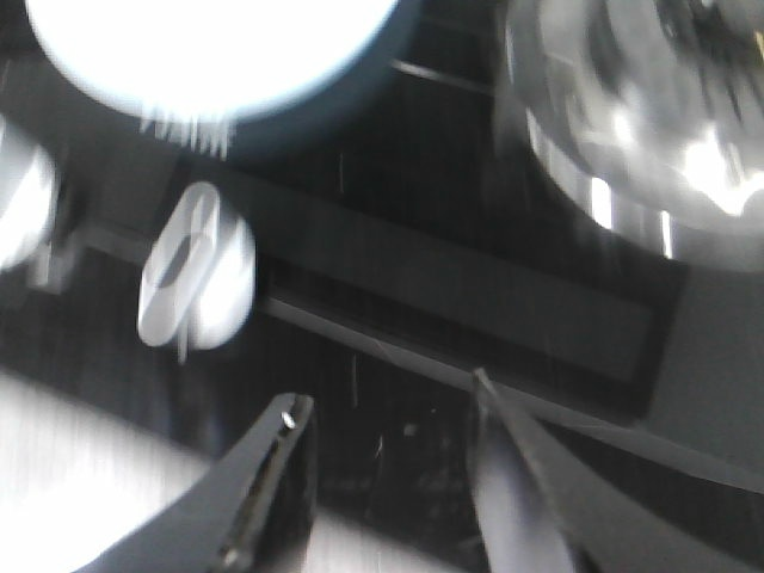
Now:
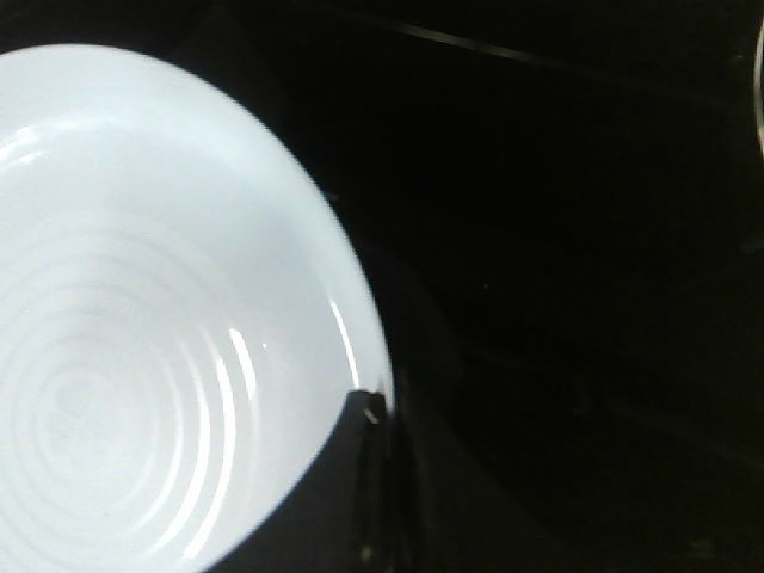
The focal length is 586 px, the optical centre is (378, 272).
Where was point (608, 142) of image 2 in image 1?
[428, 120]
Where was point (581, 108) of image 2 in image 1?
[411, 96]
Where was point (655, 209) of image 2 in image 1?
[457, 164]
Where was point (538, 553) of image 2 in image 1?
on the gripper
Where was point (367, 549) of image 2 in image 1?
on the gripper
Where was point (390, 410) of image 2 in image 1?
on the gripper
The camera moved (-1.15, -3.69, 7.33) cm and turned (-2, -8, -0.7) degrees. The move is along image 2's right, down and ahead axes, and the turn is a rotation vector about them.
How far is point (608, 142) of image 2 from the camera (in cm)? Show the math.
Match in image 1: (428, 120)
Lens distortion: small
Corrected for the turn = (428, 120) rotated by (2, 8, 0.7) degrees = (515, 95)
Disparity in x = 515 - 608 = -93 px
Pixels from centre = 515 - 378 = 137 px
Depth = (focal length * move right - pixels from centre * move ahead) / disparity = (586 * (-1.15) - 137 * 7.33) / (-93) = (-673.9 - 1004.21) / (-93) = -1678.11 / (-93) = 18.0 cm
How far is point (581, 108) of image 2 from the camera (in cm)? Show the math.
Match in image 1: (411, 96)
Lens distortion: small
Corrected for the turn = (411, 96) rotated by (2, 8, 0.7) degrees = (498, 71)
Disparity in x = 498 - 581 = -83 px
Pixels from centre = 498 - 378 = 120 px
Depth = (focal length * move right - pixels from centre * move ahead) / disparity = (586 * (-1.15) - 120 * 7.33) / (-83) = (-673.9 - 879.6) / (-83) = -1553.5 / (-83) = 18.7 cm
